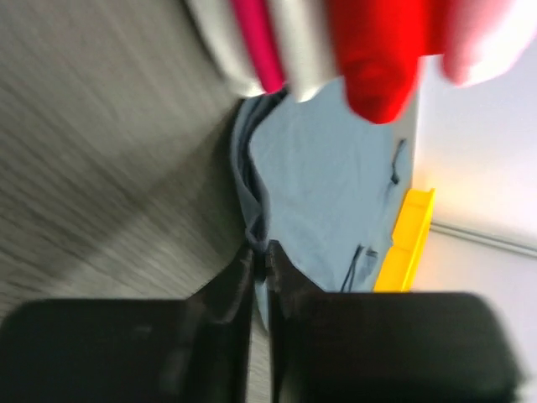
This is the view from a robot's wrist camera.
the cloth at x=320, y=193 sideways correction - right 0.05 m
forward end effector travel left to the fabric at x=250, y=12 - 0.05 m
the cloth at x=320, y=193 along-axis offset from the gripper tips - 0.13 m
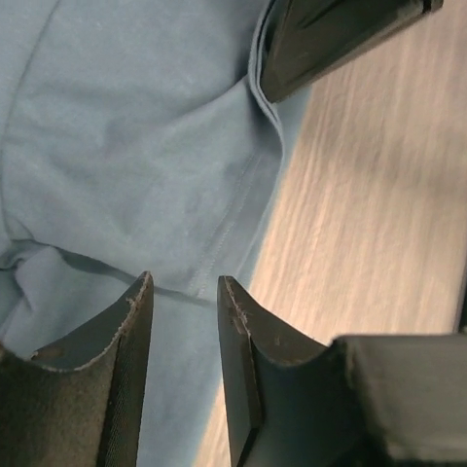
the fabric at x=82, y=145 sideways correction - left 0.05 m
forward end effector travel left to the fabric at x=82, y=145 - 0.07 m
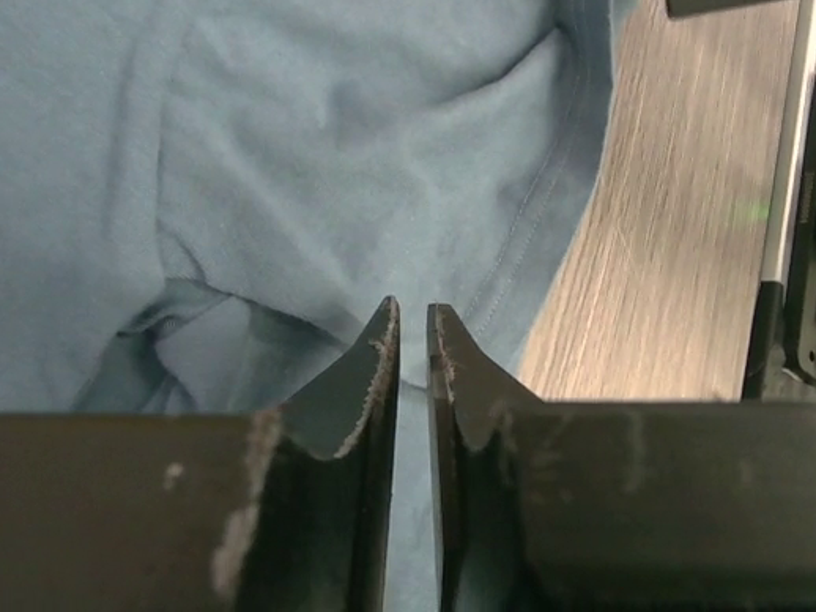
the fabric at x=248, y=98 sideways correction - left 0.04 m
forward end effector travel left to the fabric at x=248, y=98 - 0.05 m
